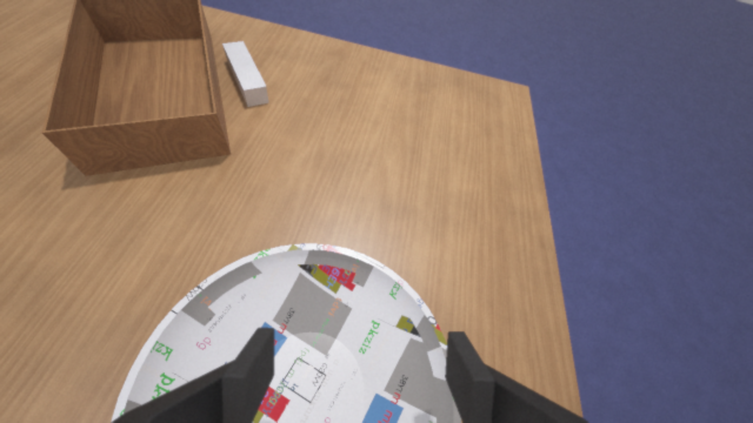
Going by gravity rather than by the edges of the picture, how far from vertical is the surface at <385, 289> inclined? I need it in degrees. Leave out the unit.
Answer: 38
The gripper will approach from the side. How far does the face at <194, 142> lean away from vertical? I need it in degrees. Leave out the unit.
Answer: 0
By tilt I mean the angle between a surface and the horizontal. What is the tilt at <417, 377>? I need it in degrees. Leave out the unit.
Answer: 40
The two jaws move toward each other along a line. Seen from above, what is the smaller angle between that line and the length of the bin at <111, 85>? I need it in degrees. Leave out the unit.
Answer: 69
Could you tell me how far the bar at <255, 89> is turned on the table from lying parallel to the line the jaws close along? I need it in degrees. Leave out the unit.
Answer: 62
